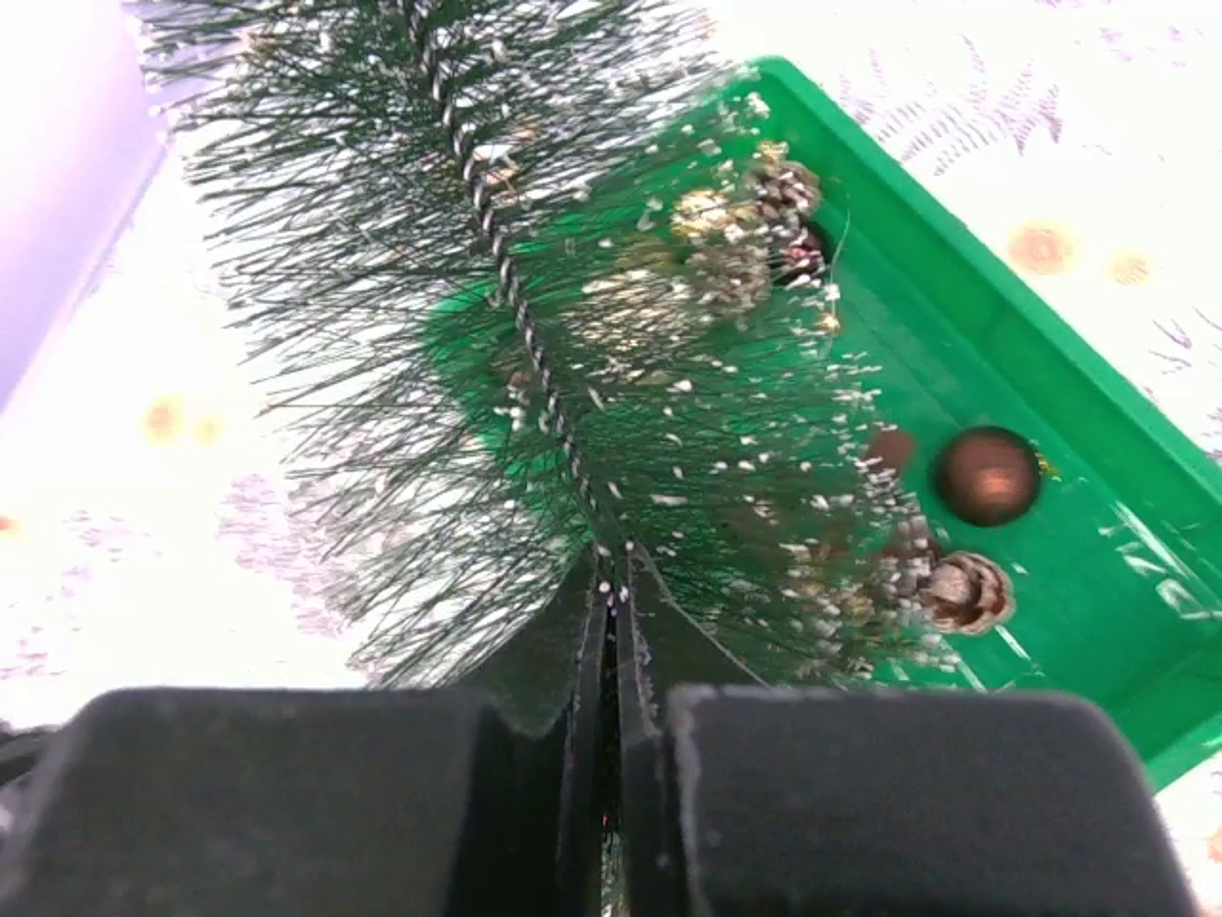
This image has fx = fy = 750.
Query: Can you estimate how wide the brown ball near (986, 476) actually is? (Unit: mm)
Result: 45 mm.
